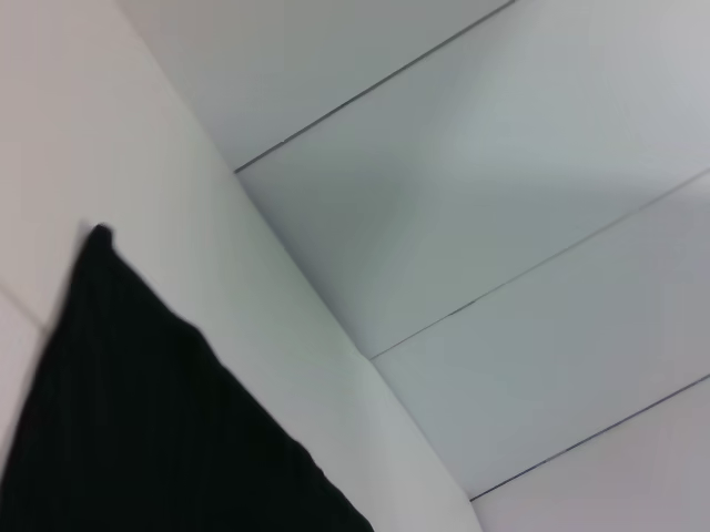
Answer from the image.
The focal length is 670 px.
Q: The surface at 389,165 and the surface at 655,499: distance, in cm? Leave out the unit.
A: 65.5
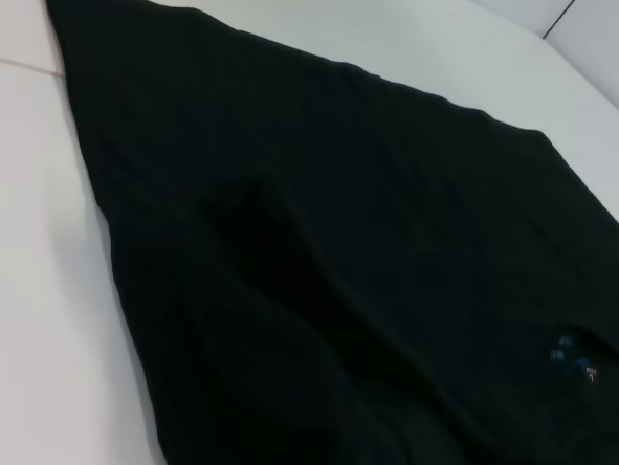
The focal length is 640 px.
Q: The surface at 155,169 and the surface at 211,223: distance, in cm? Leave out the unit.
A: 4.3
